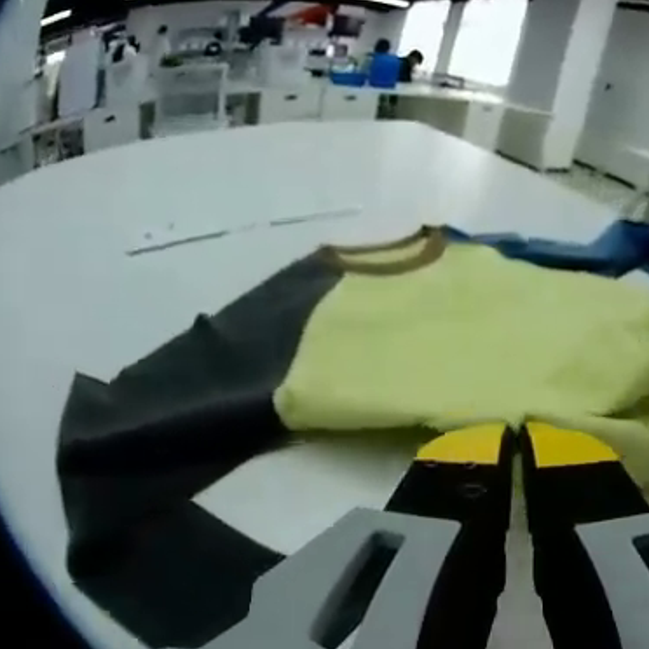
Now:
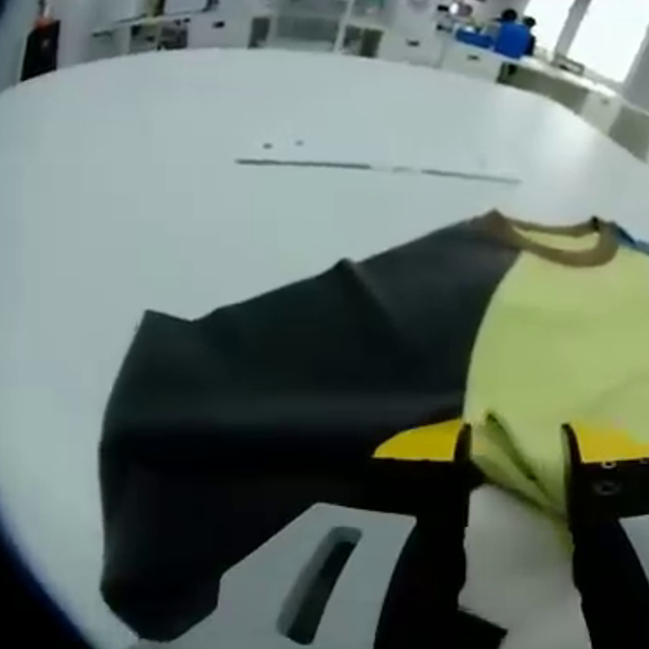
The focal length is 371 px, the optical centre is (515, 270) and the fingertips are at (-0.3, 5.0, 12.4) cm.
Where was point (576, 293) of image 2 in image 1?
[399, 297]
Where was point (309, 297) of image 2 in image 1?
[181, 346]
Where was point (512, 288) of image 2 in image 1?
[330, 307]
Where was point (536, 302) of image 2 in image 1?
[357, 313]
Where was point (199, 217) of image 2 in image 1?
[103, 305]
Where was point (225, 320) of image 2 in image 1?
[128, 375]
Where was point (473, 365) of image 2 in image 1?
[293, 373]
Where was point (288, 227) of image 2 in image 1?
[166, 298]
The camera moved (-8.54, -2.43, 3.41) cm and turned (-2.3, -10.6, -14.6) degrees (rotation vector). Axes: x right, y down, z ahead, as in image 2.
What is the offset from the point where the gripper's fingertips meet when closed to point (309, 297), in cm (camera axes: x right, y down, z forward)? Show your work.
In image 1: (181, 346)
Lens distortion: too large to triangulate
Depth by eye ≈ 16.9 cm
Right of the camera ≈ -10.6 cm
Down from the camera ≈ 1.4 cm
Offset = (right, down, depth) − fingertips = (-10.6, 1.4, 16.9) − (-0.3, 5.0, 12.4) = (-10.3, -3.6, 4.5) cm
Would closing now pinch that exact spot? no
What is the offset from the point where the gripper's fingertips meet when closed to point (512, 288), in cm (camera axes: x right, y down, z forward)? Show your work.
In image 1: (330, 307)
Lens distortion: too large to triangulate
Depth by eye ≈ 23.5 cm
Right of the camera = (x − centre x) × depth ÷ focal length = (512 − 515) × 23.5 ÷ 371 = -0.2 cm
Down from the camera = (y − centre y) × depth ÷ focal length = (288 − 270) × 23.5 ÷ 371 = 1.1 cm
Offset = (right, down, depth) − fingertips = (-0.2, 1.1, 23.5) − (-0.3, 5.0, 12.4) = (0.1, -3.9, 11.1) cm
Would closing now pinch that exact spot? no
